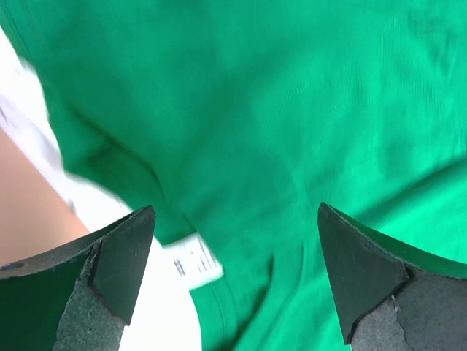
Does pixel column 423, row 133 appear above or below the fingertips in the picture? Above
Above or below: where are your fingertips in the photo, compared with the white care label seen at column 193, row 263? Above
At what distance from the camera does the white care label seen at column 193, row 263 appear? 18.5 cm
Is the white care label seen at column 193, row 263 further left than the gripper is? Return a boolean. True
